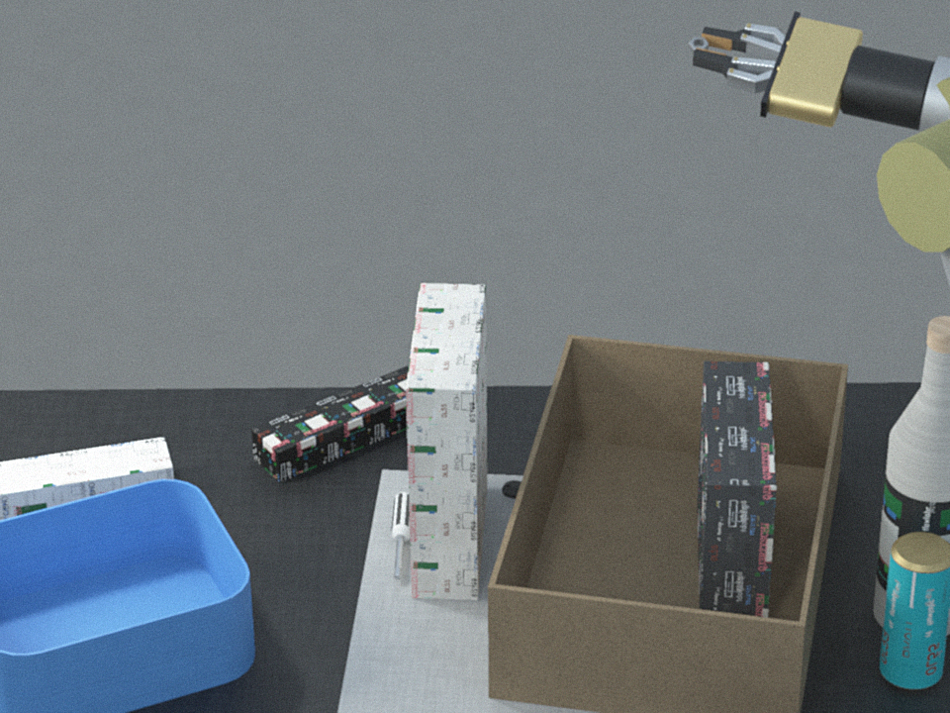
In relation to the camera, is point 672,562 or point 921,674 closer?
point 921,674

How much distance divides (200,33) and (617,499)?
9.610 ft

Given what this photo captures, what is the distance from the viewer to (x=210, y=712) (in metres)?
2.324

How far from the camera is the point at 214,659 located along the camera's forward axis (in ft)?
7.662

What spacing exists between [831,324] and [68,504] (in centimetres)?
224.9

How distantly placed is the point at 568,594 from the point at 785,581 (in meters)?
0.280

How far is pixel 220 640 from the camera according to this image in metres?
2.327

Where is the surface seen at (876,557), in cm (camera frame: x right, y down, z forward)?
(36.1, 18.0, 249.0)

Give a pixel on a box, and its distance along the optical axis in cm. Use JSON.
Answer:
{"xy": [447, 441], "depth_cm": 234.7}

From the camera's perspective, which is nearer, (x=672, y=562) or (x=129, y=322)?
(x=672, y=562)

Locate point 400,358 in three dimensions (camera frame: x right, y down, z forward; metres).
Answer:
(-0.118, 0.004, 4.387)

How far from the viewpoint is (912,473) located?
230.2 centimetres

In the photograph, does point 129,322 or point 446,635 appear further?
point 129,322

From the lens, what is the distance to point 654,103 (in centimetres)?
506.8

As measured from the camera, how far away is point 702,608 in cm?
238.6

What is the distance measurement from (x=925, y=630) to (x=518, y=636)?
33.9 cm

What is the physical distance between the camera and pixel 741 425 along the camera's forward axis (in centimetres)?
238.0

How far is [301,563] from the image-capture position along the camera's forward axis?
2.489 meters
